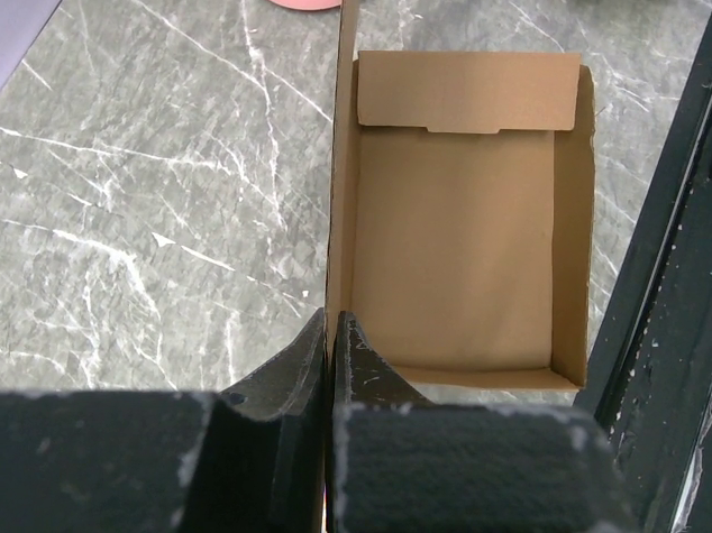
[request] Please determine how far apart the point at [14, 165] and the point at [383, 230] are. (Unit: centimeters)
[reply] 42.6cm.
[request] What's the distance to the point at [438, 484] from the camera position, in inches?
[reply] 1.2in.
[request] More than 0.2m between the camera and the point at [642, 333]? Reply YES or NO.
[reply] YES.
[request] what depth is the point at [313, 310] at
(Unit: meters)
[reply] 0.414m.
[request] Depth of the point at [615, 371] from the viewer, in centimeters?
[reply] 37.7cm.
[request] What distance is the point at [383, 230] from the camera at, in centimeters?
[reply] 40.1cm.
